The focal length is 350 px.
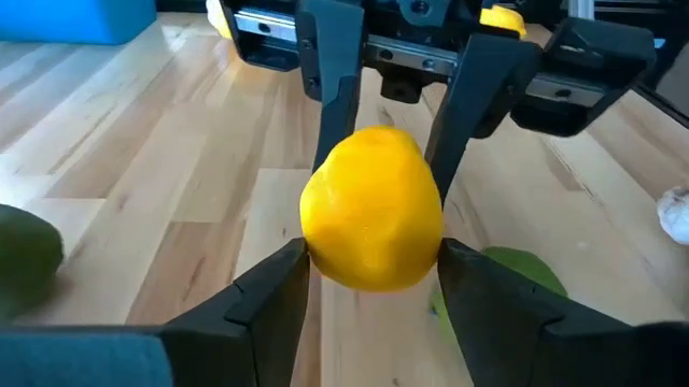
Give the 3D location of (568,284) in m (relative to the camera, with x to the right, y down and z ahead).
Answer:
(0.112, 0.044, 0.174)

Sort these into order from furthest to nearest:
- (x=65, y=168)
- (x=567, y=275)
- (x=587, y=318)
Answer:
(x=65, y=168), (x=567, y=275), (x=587, y=318)

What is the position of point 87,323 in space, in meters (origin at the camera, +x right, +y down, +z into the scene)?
(-0.111, 0.054, 0.148)

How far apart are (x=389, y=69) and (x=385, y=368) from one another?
0.413ft

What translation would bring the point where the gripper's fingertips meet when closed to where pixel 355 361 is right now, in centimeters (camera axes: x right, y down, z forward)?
(-0.6, 4.9, 3.2)

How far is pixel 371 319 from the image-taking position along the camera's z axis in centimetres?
15.6

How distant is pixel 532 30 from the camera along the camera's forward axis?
470mm

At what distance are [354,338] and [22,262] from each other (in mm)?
141

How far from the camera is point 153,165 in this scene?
0.230 meters

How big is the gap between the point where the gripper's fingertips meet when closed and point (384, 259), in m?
0.012

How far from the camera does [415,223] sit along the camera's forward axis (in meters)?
0.097

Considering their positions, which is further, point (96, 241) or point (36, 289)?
point (96, 241)

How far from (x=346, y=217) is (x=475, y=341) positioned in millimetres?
44

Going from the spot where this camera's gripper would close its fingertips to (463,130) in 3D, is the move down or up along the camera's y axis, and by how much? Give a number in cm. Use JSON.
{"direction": "up", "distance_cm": 4.4}

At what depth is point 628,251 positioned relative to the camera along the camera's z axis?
0.192 meters

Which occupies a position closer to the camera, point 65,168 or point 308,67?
point 308,67

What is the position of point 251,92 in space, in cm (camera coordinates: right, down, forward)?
(-8.4, -9.2, 30.8)

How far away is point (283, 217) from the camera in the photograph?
0.654 feet

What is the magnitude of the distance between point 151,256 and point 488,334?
0.536 ft

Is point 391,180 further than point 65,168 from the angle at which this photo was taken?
No

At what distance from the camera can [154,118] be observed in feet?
0.892

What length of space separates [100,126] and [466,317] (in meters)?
0.290

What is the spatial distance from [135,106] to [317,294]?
0.767 feet

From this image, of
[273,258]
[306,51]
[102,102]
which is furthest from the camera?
[102,102]

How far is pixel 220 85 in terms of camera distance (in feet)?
1.043

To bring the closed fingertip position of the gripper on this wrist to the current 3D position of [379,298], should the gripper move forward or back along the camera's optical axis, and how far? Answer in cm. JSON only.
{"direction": "forward", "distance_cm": 5.4}

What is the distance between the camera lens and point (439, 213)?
0.342 feet
